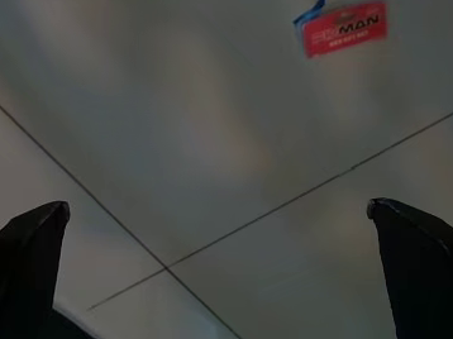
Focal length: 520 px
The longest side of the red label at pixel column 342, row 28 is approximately 96 mm.
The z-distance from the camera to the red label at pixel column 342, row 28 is 584 mm.
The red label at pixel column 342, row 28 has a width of 44 mm.
